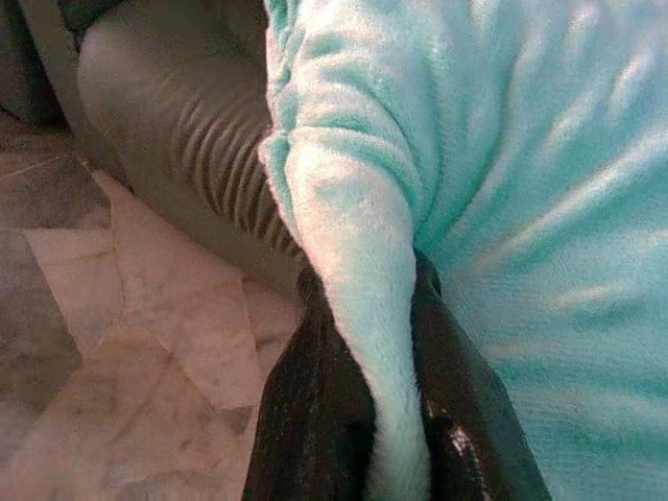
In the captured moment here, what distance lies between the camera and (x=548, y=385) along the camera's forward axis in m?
0.087

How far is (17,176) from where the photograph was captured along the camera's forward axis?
96.8cm

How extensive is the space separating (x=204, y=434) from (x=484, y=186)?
799 millimetres

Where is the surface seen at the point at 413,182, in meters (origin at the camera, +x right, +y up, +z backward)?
(0.016, 0.014, -0.087)

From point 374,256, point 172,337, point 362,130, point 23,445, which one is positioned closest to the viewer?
point 374,256

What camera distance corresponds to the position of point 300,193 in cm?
7.6

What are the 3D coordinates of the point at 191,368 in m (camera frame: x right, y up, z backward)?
(-0.289, -0.231, -0.835)

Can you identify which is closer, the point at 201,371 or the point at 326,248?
the point at 326,248

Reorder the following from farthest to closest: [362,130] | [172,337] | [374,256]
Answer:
[172,337] → [362,130] → [374,256]

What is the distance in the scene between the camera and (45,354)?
801mm

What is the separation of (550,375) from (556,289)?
21 mm

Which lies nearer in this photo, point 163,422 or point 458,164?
point 458,164

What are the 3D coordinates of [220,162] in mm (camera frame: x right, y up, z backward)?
(-166, 127, -598)

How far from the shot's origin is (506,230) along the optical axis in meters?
0.105

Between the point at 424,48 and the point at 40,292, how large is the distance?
0.993 meters

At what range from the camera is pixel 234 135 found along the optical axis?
0.589 meters

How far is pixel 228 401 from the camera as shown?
2.670 ft

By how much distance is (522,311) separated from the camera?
97 millimetres

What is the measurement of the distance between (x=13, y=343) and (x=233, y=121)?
629 mm

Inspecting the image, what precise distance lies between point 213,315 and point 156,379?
167 millimetres

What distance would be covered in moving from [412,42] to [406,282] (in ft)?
0.227

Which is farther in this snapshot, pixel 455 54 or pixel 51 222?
pixel 51 222

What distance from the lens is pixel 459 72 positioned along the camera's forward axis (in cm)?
10.5
